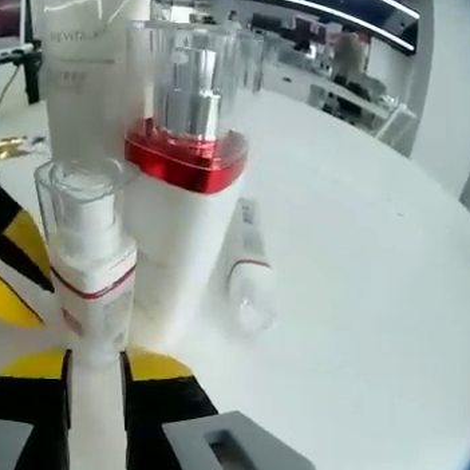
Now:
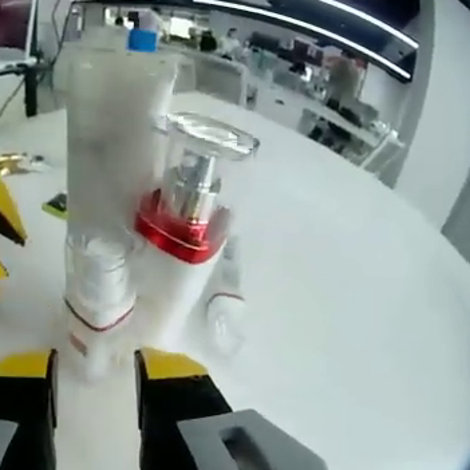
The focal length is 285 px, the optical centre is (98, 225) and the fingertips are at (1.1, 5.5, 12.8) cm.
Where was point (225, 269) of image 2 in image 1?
[246, 234]
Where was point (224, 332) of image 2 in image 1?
[248, 307]
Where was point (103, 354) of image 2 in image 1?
[104, 334]
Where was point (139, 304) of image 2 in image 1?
[144, 267]
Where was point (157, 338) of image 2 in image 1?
[170, 313]
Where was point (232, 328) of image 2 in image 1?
[260, 301]
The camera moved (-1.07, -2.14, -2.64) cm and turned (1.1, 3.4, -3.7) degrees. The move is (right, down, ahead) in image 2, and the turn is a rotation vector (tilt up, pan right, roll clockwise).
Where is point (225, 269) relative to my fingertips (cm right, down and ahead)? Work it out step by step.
In image 1: (246, 234)
Lens distortion: too large to triangulate
Depth ≈ 23.2 cm
Right of the camera ≈ 11.2 cm
Down from the camera ≈ 3.9 cm
Offset = (right, down, depth) - fingertips = (11.2, 3.9, 23.2) - (1.1, 5.5, 12.8) = (10.1, -1.6, 10.4) cm
Would the fingertips close on that exact spot? no
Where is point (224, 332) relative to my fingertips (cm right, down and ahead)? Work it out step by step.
In image 1: (248, 307)
Lens distortion: too large to triangulate
Depth ≈ 19.8 cm
Right of the camera ≈ 9.9 cm
Down from the camera ≈ 8.5 cm
Offset = (right, down, depth) - fingertips = (9.9, 8.5, 19.8) - (1.1, 5.5, 12.8) = (8.8, 3.0, 7.0) cm
Would the fingertips close on that exact spot? no
